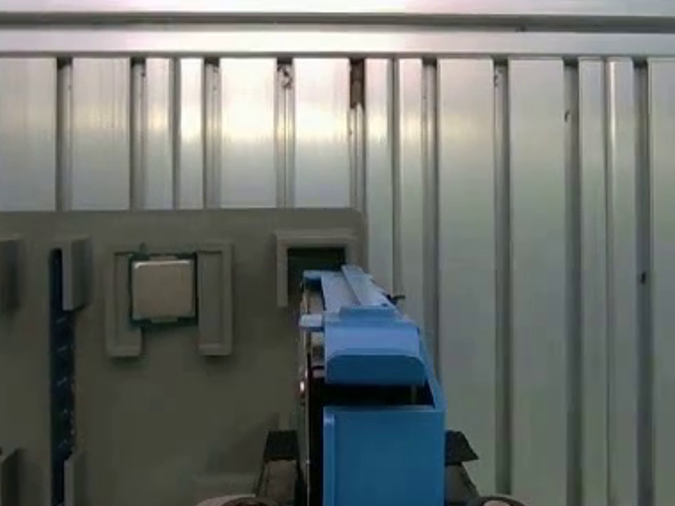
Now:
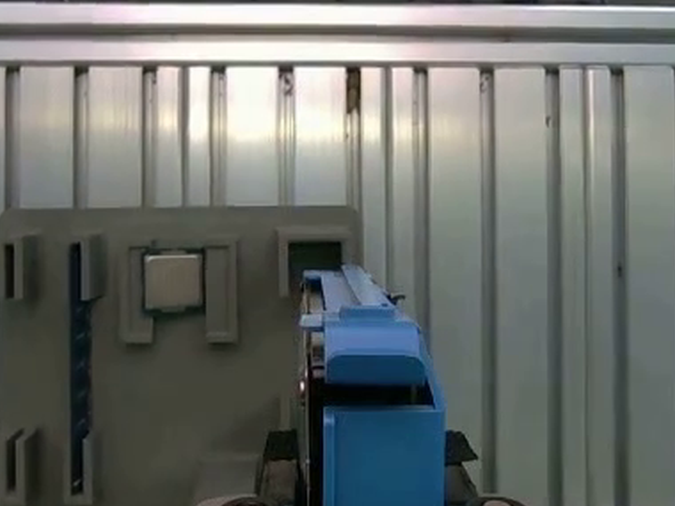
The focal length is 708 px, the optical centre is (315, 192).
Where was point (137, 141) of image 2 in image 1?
[125, 138]
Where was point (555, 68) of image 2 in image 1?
[574, 60]
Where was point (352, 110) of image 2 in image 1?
[356, 106]
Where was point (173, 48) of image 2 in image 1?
[163, 38]
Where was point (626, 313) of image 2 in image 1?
[650, 323]
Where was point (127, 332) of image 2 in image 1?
[113, 345]
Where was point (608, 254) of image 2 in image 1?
[631, 260]
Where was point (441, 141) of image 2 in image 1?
[452, 138]
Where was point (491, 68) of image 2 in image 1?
[505, 60]
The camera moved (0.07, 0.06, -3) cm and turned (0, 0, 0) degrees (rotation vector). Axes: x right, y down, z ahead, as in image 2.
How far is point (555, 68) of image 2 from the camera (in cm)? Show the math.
In image 1: (574, 60)
Lens distortion: small
Without the rotation = (574, 60) rotated by (0, 0, 0) degrees = (574, 60)
Disparity in x = 574 − 555 = 19 px
Pixels from centre = 574 − 315 = 259 px
Depth = (focal length × move right − pixels from centre × move ahead) / disparity = (708 × 0.07 − 259 × (-3)) / 19 = (49.56 − (-777)) / 19 = 826.56 / 19 = 43.5 cm
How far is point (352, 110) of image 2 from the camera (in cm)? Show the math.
In image 1: (356, 106)
Lens distortion: small
Without the rotation = (356, 106) rotated by (0, 0, 0) degrees = (356, 106)
Disparity in x = 356 − 352 = 4 px, too small to triangulate
Estimated depth ≈ 42.4 cm
